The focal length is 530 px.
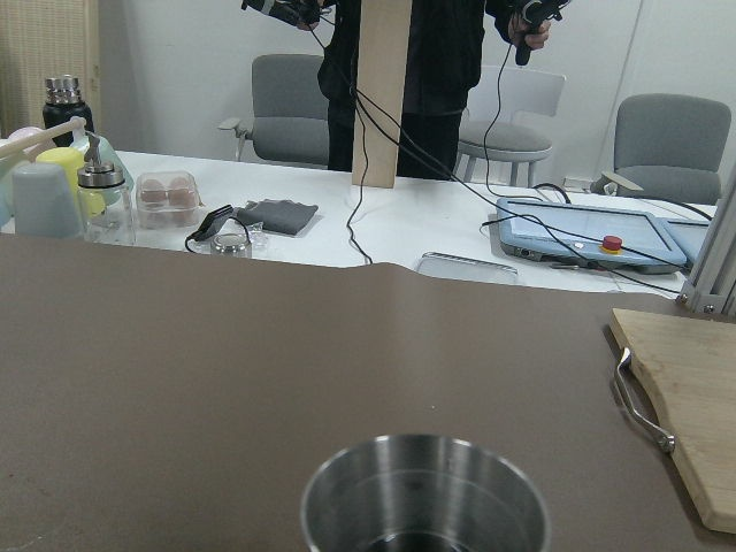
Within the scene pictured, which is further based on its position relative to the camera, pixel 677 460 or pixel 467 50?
pixel 467 50

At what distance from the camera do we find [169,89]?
2348mm

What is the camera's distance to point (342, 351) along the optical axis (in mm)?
460

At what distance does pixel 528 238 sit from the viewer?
0.895m

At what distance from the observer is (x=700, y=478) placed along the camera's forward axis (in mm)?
338

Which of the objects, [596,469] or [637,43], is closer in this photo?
[596,469]

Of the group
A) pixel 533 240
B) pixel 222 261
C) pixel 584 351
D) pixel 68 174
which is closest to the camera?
pixel 584 351

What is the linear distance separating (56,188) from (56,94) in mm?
274

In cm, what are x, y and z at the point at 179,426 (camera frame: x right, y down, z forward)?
(-13.1, 10.2, 37.1)

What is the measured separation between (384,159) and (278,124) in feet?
3.928

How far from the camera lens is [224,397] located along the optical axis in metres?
0.400

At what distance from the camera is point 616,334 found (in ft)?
1.627

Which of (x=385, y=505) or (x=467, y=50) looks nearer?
(x=385, y=505)

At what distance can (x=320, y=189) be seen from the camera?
1.132m

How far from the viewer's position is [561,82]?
6.060 feet

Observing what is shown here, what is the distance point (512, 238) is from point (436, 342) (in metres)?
0.471

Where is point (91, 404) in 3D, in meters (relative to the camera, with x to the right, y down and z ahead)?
(-0.199, 0.090, 0.383)

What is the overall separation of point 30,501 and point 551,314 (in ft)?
1.487

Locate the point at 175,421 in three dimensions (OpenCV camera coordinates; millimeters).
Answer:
(-135, 100, 374)

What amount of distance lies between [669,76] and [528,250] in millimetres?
1856

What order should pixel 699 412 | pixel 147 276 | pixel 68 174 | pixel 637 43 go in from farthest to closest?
1. pixel 637 43
2. pixel 68 174
3. pixel 147 276
4. pixel 699 412

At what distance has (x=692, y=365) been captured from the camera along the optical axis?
44.7 centimetres

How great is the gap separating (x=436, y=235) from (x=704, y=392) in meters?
0.586
